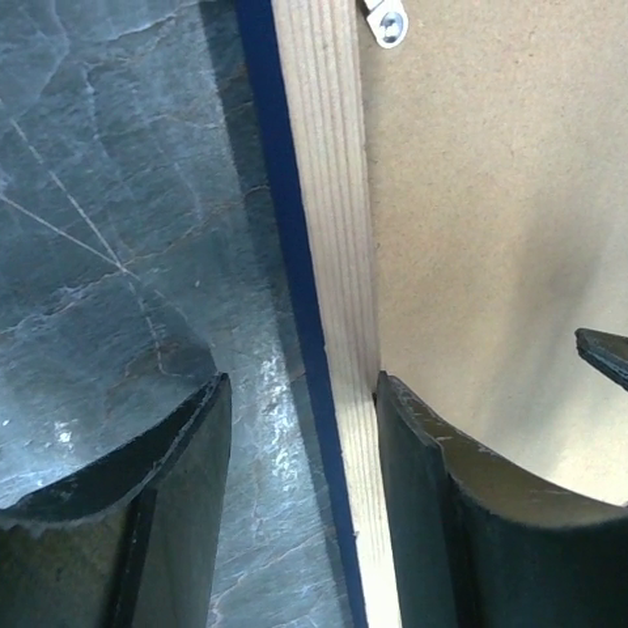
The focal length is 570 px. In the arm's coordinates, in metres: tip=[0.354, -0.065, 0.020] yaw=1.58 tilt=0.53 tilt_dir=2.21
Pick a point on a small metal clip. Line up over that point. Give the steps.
Small metal clip: pixel (393, 26)
Going straight down, the gripper lands at: (283, 358)
Gap right in the image ≈ 0.020 m
Gap up in the image ≈ 0.084 m
Image right, in the arm's axes = (cos(yaw), sin(yaw)) = (cos(1.58), sin(1.58)) = (-0.009, 1.000)
Image up, in the arm's axes = (-sin(yaw), cos(yaw)) = (-1.000, -0.009)
Move = gap right × image right + gap up × image up = 0.020 × (-0.009, 1.000) + 0.084 × (-1.000, -0.009) = (-0.084, 0.019) m
Goal = tip + move = (0.354, -0.065) + (-0.084, 0.019) = (0.270, -0.046) m
Distance to move = √((-0.084)² + 0.019²) = 0.086 m
Lined up already (within 0.02 m)? 0.086 ≥ 0.02, so no
